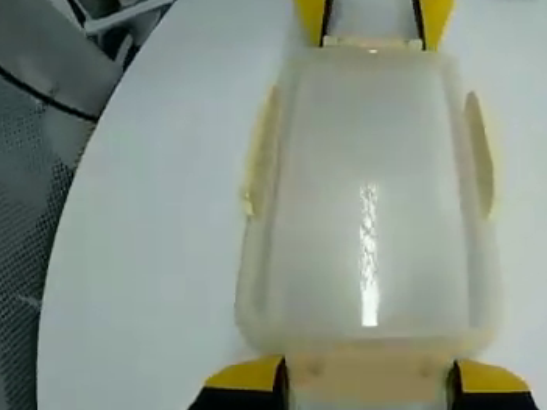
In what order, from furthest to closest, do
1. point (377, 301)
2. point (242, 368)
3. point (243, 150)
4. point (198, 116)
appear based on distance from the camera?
point (198, 116) → point (243, 150) → point (377, 301) → point (242, 368)

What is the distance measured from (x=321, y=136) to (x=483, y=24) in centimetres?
18.3

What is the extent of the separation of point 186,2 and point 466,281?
1.139 feet

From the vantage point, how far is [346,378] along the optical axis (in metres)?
0.113

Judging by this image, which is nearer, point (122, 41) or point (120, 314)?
point (120, 314)

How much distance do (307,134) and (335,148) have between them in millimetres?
17

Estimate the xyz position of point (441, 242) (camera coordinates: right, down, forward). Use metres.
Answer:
(0.072, 0.017, 0.128)

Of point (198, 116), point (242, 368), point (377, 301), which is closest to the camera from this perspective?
point (242, 368)

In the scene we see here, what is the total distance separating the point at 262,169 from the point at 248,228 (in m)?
0.030

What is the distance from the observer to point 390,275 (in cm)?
12.9

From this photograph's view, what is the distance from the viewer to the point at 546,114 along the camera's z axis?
0.150 meters

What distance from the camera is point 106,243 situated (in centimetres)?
17.6

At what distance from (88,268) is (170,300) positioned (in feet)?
0.213

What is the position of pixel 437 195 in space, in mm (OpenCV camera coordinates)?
(74, -4, 136)

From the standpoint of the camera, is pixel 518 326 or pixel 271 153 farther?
pixel 271 153

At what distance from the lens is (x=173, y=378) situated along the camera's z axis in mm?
136

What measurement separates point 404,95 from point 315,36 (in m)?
0.068

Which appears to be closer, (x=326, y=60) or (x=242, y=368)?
(x=242, y=368)

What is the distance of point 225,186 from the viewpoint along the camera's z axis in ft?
0.569

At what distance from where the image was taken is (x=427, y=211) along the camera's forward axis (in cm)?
13.4

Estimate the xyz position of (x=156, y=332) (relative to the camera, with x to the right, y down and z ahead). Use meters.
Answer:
(-0.061, 0.061, 0.147)

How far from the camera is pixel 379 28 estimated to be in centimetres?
21.0

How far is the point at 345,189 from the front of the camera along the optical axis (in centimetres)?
14.8
